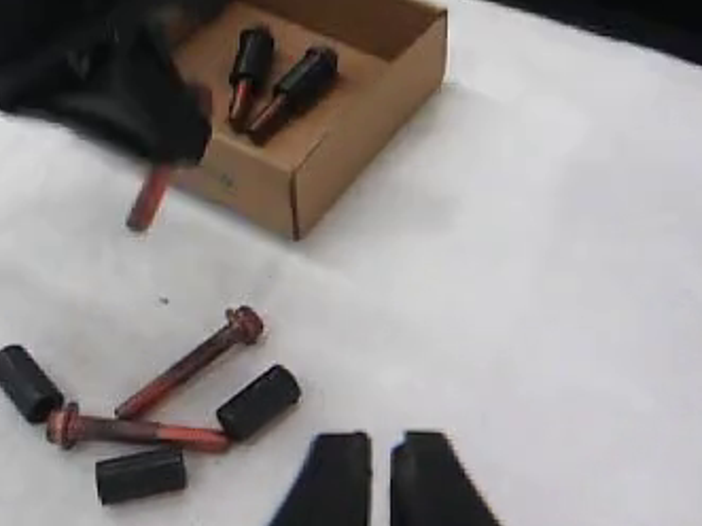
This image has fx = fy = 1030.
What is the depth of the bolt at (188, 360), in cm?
42.9
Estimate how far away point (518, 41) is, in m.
0.597
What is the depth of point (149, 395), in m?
0.439
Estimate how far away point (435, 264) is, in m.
0.493
